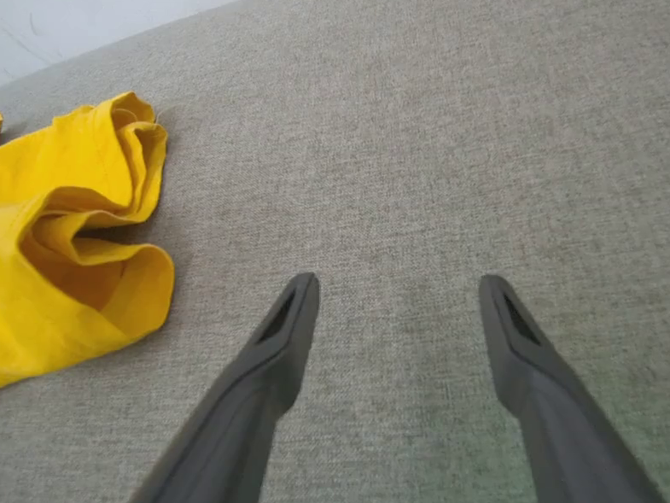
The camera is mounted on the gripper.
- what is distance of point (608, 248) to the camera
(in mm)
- About 116 mm.
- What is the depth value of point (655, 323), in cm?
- About 10 cm.
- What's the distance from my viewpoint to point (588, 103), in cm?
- About 14 cm.
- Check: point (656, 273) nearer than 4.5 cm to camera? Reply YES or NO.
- NO.
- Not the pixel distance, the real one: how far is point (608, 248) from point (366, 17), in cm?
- About 18 cm.
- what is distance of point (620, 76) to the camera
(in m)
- About 0.14 m.
